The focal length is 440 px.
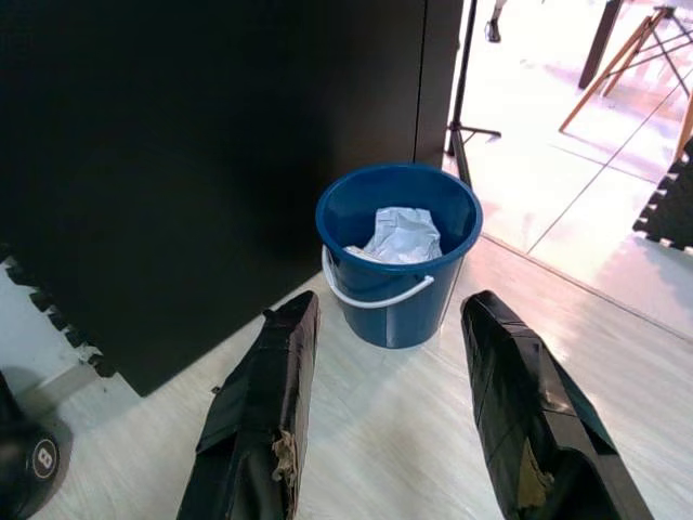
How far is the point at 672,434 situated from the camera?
743mm

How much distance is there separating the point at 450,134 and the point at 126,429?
1.10m

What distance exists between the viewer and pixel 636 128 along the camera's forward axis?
1.43 m

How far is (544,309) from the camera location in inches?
37.07

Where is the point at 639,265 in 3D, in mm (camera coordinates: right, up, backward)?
(685, -29, -1014)

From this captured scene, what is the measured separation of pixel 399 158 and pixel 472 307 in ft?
3.29

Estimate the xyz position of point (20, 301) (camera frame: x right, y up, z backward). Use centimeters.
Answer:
(-50.9, -7.6, -69.3)

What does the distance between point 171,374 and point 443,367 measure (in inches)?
20.73

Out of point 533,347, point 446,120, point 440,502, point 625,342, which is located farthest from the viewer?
point 446,120

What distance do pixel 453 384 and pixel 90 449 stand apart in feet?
2.17

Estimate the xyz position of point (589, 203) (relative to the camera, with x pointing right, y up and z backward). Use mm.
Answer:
(660, 135, -1178)

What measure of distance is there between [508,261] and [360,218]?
15.42 inches

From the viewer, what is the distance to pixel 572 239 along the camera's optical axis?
1.08 meters

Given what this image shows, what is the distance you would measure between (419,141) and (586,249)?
48.2 centimetres

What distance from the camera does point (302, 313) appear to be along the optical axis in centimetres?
9.1

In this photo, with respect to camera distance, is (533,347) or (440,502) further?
(440,502)

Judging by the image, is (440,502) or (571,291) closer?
(440,502)

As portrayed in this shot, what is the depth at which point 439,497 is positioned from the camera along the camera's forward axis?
27.11 inches

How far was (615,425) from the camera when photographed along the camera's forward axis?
2.490 feet

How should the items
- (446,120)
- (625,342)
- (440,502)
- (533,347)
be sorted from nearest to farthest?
1. (533,347)
2. (440,502)
3. (625,342)
4. (446,120)

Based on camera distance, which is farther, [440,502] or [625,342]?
[625,342]

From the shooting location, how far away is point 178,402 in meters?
0.83

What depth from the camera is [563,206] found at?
3.847 ft
